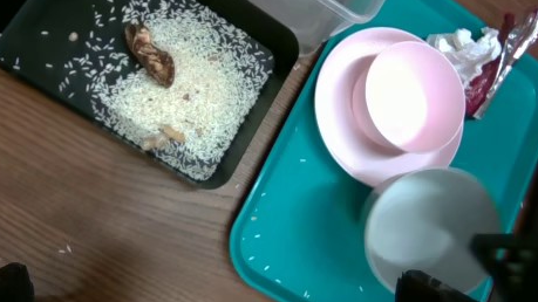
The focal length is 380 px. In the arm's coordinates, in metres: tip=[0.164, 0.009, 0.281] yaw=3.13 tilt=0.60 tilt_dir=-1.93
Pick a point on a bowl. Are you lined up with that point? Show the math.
Bowl: at (408, 93)
Where the gripper would land if lowered vertically: (147, 215)
Error right in the picture ≈ 0.288 m
Error up in the picture ≈ 0.137 m
Picture right, in the arm's axes = (cos(yaw), sin(yaw)) = (cos(3.13), sin(3.13)) = (-1.000, 0.012)
Picture up, in the arm's axes = (-sin(yaw), cos(yaw)) = (-0.012, -1.000)
Move = error right × picture right + error up × picture up = 0.288 × (-1.000, 0.012) + 0.137 × (-0.012, -1.000) = (-0.290, -0.134) m
Goal = tip + move = (0.164, 0.009) + (-0.290, -0.134) = (-0.126, -0.125) m
Distance to move = √((-0.290)² + (-0.134)²) = 0.319 m
Lined up (within 0.02 m)? 0.319 ≥ 0.02, so no
